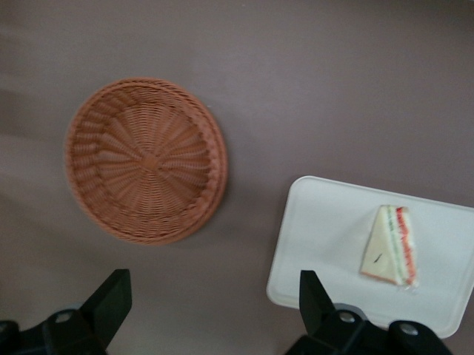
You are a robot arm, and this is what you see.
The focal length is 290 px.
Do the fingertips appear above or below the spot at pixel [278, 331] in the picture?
Above.

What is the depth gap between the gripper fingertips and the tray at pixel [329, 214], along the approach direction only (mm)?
368 millimeters.

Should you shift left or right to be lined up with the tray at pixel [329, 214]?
Right.

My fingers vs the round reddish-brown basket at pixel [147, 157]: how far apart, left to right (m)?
0.157 meters to the left.

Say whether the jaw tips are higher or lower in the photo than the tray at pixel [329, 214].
Lower.

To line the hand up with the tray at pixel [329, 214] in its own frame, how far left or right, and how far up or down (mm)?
185 millimeters to the right; 73 millimeters down.

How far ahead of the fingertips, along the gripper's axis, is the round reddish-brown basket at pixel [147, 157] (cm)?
38.3 centimeters.

